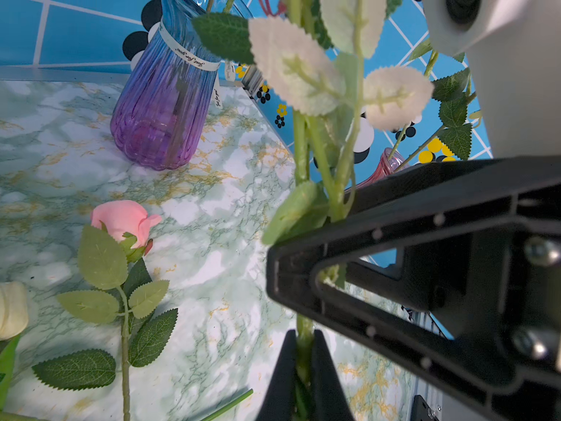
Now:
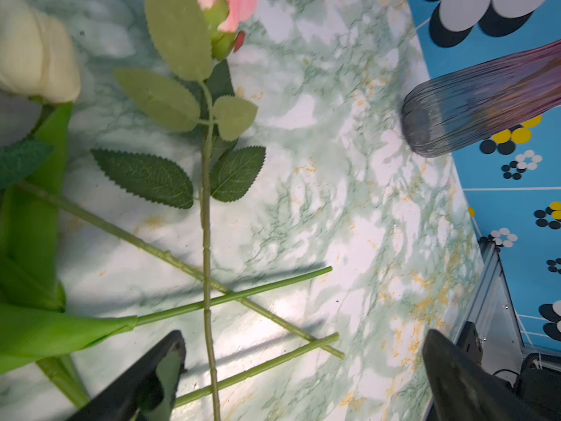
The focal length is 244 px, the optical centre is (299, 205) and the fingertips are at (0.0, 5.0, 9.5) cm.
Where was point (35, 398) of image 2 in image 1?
out of view
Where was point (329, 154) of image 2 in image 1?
[239, 289]
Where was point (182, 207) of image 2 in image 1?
[105, 384]
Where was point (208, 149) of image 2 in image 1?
[126, 330]
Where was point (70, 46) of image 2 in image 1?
[23, 295]
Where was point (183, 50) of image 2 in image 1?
[105, 272]
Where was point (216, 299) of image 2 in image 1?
out of view
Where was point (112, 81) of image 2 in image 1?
[52, 302]
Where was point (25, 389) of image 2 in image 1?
out of view
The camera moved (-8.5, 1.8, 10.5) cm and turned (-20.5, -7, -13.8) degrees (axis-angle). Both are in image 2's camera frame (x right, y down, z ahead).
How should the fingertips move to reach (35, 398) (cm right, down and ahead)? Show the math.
Same point in image 1: out of view, so can't triangulate
Depth ≈ 12.4 cm
Right of the camera ≈ -13.4 cm
Down from the camera ≈ 9.2 cm
Offset = (right, down, depth) - fingertips = (-13.4, 9.2, 12.4) - (0.0, 5.0, 9.5) = (-13.4, 4.2, 2.9) cm
Between the fingers? no
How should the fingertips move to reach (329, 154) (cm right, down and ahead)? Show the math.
Same point in image 1: (239, 289)
Lens distortion: small
Without the rotation = (239, 289) rotated by (20.5, 7, 13.8) degrees = (265, 187)
Shift in x = 265 - 329 = -64 px
Pixels from centre = 265 - 299 = -34 px
Depth = (focal length · move right - pixels from centre · move ahead) / shift = (244 · (-8.5) - (-34) · 10.5) / (-64) = (-2074 - (-357)) / (-64) = -1717 / (-64) = 26.8 cm
Right of the camera ≈ 3.3 cm
Down from the camera ≈ -5.2 cm
Offset = (right, down, depth) - fingertips = (3.3, -5.2, 26.8) - (0.0, 5.0, 9.5) = (3.3, -10.2, 17.3) cm
Between the fingers? no
